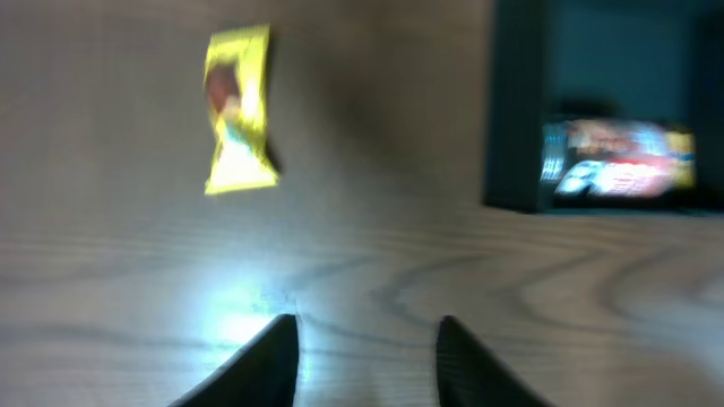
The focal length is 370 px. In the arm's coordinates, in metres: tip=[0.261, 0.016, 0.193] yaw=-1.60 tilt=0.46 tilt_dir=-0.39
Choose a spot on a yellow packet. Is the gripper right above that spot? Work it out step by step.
Yellow packet: pixel (242, 169)
Where the gripper would land: (320, 239)
Offset right in the picture: about -0.057 m
Offset up in the picture: about 0.053 m
Picture right, in the arm's axes = (cos(yaw), sin(yaw)) = (cos(-1.60), sin(-1.60)) = (-0.029, -1.000)
Picture up, in the arm's axes = (-sin(yaw), cos(yaw)) = (1.000, -0.029)
Move = offset right * picture right + offset up * picture up = -0.057 * (-0.029, -1.000) + 0.053 * (1.000, -0.029) = (0.055, 0.055) m
Target = tip + move = (0.261, 0.016) + (0.055, 0.055) = (0.316, 0.071) m
Length of the move = sqrt(0.055^2 + 0.055^2) = 0.078 m
Lined up (within 0.02 m)? 0.078 >= 0.02, so no
